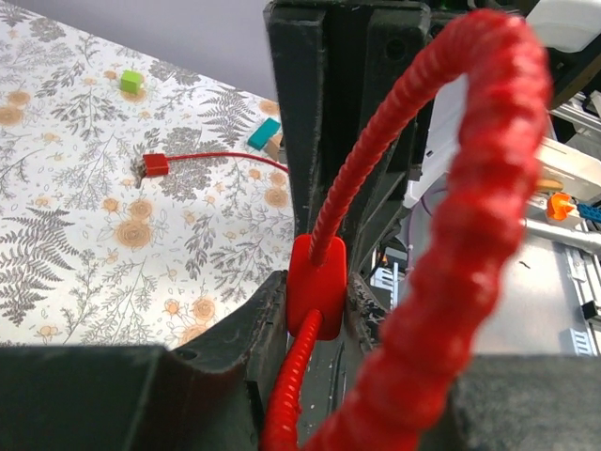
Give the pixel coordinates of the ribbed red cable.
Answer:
(484, 188)

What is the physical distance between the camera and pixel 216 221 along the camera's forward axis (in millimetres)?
599

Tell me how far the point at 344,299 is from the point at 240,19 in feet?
2.344

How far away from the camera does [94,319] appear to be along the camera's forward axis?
47.6 cm

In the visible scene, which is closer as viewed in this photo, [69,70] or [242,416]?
[242,416]

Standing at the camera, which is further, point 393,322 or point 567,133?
point 567,133

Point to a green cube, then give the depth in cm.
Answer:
(131,82), 68.6 cm

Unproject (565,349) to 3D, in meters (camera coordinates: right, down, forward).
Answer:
(0.447, 0.210, 0.651)

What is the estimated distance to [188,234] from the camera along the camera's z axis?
574 millimetres

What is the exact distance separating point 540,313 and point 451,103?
1.422 ft

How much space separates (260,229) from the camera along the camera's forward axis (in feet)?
2.021

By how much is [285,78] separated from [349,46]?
28mm

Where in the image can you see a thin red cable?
(203,155)

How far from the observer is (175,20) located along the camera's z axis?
73.5cm

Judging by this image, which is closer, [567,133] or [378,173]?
[378,173]

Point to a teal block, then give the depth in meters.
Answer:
[264, 132], 0.717 meters

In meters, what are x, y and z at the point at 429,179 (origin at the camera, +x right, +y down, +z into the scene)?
(0.162, -0.057, 0.499)

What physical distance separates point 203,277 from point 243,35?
0.457 m

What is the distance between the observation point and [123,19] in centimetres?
74.8

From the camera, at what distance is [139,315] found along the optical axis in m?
0.493

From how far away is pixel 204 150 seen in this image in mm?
669
